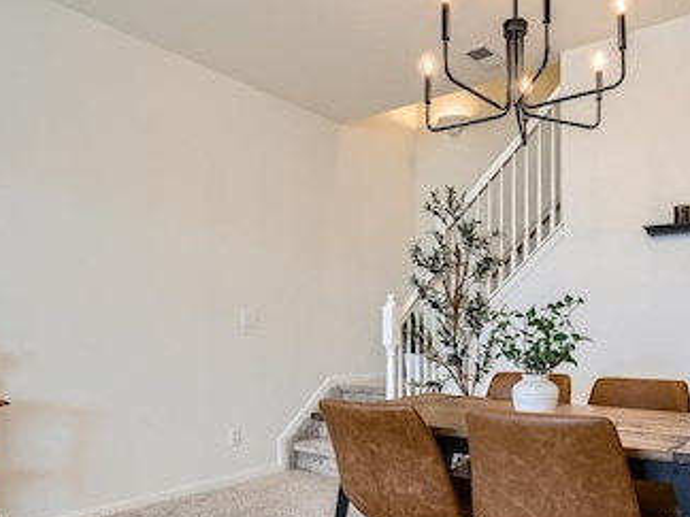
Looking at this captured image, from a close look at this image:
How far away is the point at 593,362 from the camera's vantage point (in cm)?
318

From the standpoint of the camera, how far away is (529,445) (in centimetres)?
140

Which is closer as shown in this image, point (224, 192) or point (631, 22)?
point (631, 22)

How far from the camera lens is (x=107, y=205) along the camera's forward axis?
373 centimetres

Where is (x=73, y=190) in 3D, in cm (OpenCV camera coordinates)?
(-145, -35, 362)

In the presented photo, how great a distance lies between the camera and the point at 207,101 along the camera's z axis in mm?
4218

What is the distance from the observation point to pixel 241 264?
170 inches

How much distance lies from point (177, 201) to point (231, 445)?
66.4 inches

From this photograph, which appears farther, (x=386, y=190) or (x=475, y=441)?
(x=386, y=190)

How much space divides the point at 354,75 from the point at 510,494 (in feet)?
10.7

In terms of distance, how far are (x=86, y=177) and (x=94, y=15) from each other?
2.96 ft

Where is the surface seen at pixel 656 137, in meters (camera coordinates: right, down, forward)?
(1.78, -0.69, 3.08)

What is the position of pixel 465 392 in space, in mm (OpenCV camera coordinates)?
(728, 803, 3308)

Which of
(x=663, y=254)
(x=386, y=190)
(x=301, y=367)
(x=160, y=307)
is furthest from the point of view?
(x=386, y=190)

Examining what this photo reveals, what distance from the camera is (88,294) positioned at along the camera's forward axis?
3.61 metres

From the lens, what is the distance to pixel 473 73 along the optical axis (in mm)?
3928

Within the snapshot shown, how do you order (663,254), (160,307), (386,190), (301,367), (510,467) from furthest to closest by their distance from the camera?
(386,190)
(301,367)
(160,307)
(663,254)
(510,467)

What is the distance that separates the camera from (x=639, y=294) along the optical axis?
120 inches

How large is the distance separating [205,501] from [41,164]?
7.00ft

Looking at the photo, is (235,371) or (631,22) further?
(235,371)

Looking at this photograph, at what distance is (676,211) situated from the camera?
289 centimetres

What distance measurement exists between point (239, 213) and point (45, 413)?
1722mm

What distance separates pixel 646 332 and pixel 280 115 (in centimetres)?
309
